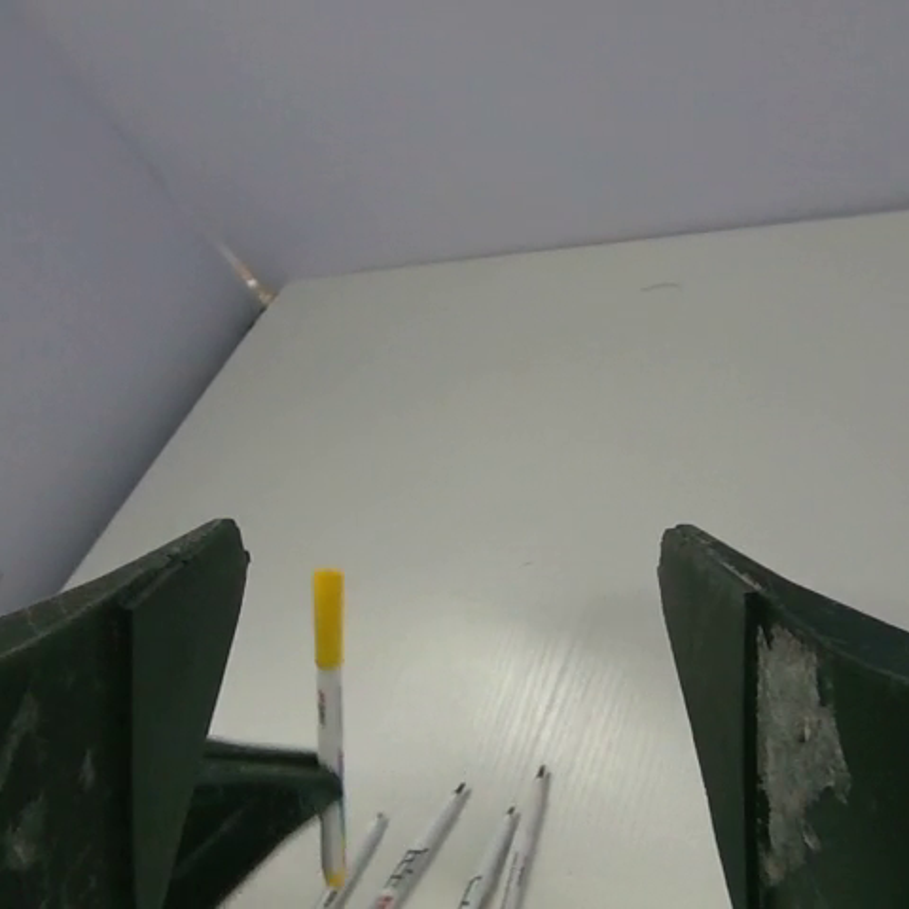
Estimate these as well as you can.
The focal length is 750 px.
Prompt: Give the horizontal offset in the image from the fingertips to the pen near (409,870). [cm] Return JSON. Count left as positive.
Response: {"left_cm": 3.5}

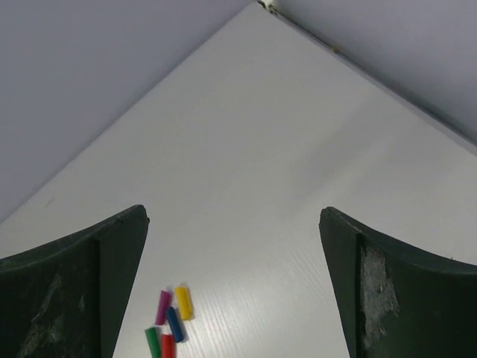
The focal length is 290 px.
Prompt: Give the horizontal offset in the image from the fingertips to the yellow pen near (182,296). [cm] Return JSON. Positive means left.
Response: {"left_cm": 7.5}

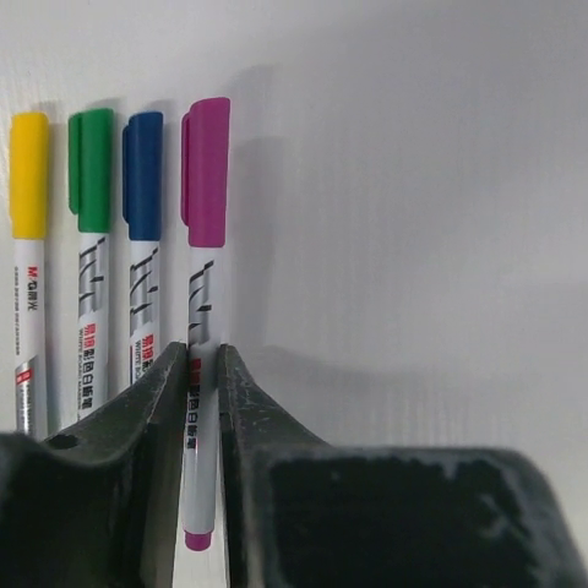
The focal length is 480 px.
Prompt: Give the horizontal offset in the image from the fingertips to the purple cap near (205,125). [cm] Return JSON. Count left as positive.
Response: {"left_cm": 0.7}

